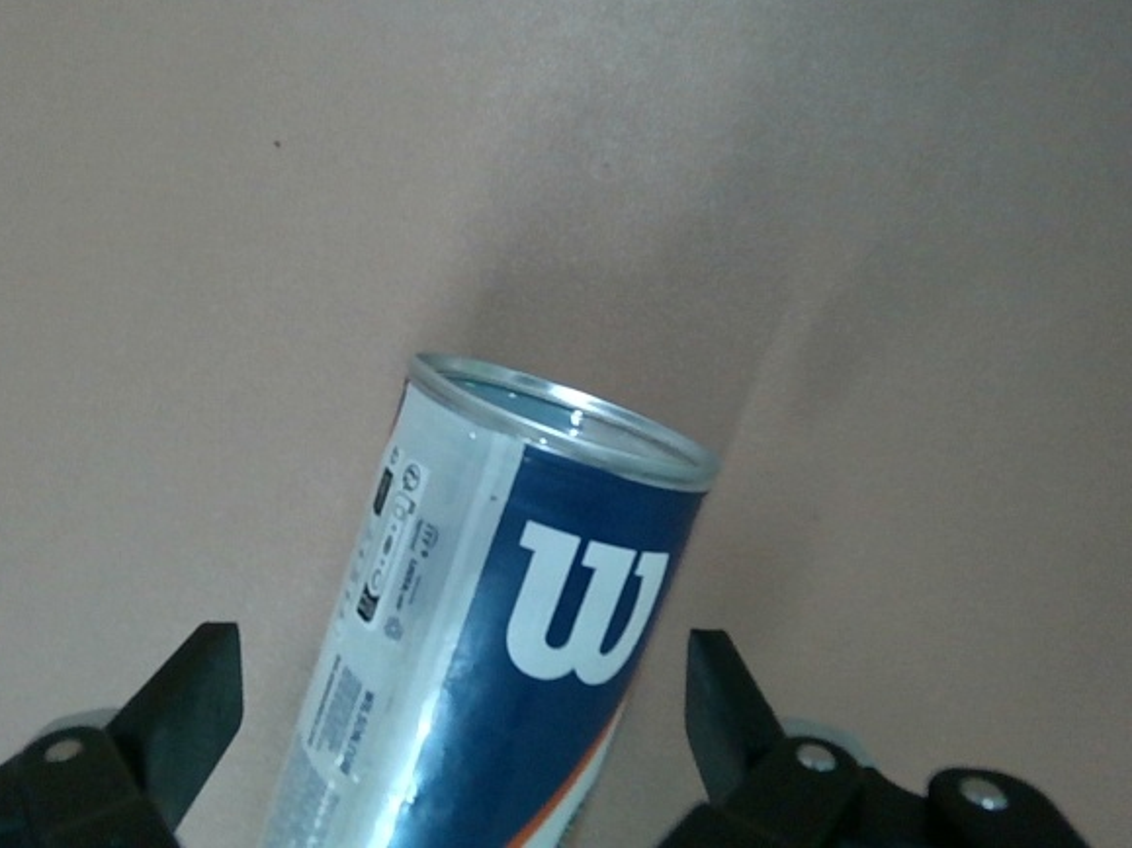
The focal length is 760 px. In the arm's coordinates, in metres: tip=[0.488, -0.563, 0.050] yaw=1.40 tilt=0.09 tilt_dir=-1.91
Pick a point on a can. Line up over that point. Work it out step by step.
Can: at (530, 514)
Spot straight below the gripper: (464, 673)
Offset right in the picture: about 0.016 m
Offset up in the picture: about 0.039 m
Picture right, in the arm's axes = (cos(yaw), sin(yaw)) = (cos(1.40), sin(1.40)) = (0.170, 0.985)
Picture up, in the arm's axes = (-sin(yaw), cos(yaw)) = (-0.985, 0.170)
Move = offset right * picture right + offset up * picture up = 0.016 * (0.170, 0.985) + 0.039 * (-0.985, 0.170) = (-0.036, 0.022) m
Target = tip + move = (0.488, -0.563) + (-0.036, 0.022) = (0.452, -0.541) m
Length of the move = sqrt((-0.036)^2 + 0.022^2) = 0.042 m
Lined up before the move (within 0.02 m)? 0.042 >= 0.02, so no
